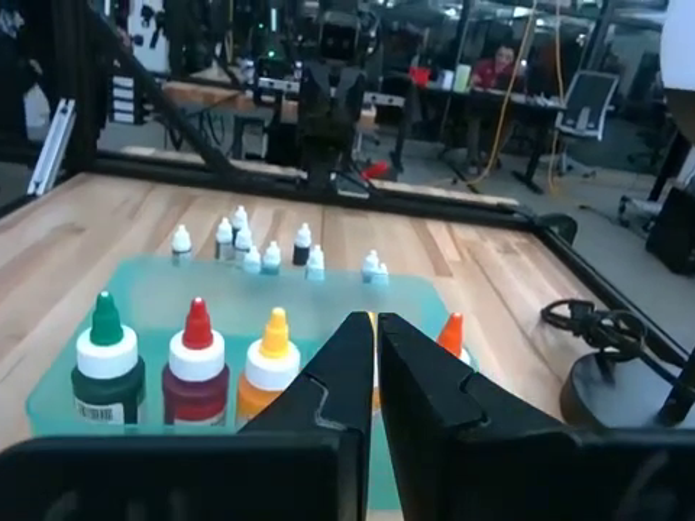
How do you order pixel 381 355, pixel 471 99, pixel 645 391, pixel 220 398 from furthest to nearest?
pixel 471 99 > pixel 645 391 > pixel 220 398 > pixel 381 355

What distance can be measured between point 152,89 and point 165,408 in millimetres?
569

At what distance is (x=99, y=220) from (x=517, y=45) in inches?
180.78

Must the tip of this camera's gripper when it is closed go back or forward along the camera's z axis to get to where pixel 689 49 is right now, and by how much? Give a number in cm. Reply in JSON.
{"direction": "forward", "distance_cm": 16.6}

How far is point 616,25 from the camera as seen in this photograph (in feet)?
14.921

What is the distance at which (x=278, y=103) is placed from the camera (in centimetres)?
55.7

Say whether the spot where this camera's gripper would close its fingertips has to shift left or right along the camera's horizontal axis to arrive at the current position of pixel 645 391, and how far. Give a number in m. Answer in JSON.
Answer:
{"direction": "right", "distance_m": 0.233}

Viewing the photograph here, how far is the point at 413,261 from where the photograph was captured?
60.6 centimetres

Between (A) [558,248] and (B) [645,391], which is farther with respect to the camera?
(A) [558,248]

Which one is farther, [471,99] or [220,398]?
[471,99]

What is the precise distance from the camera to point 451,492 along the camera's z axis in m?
0.063

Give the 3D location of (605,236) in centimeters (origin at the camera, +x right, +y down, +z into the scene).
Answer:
(194.8, -18.0, 357.7)

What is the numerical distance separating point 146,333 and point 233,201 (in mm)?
346

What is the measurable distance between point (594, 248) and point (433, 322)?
334.2 centimetres

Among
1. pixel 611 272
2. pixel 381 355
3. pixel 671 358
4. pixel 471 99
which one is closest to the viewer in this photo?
pixel 381 355

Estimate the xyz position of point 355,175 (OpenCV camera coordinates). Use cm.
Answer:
(1.2, -13.7, 76.5)

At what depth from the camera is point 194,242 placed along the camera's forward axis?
55.8cm

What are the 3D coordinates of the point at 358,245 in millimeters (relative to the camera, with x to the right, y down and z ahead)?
(14, -20, 627)

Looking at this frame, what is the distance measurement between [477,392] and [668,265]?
378.8cm

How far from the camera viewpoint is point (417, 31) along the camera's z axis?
13.879 ft

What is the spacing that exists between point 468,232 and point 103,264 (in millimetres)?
516

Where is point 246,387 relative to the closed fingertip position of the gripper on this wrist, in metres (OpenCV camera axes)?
(-0.060, 0.046, 0.130)

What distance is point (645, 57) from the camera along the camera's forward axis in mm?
4672

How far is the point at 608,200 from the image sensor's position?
15.207 ft

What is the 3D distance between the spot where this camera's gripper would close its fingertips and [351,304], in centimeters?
30.4

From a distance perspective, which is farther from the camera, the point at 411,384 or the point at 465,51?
the point at 465,51

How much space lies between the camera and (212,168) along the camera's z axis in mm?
728
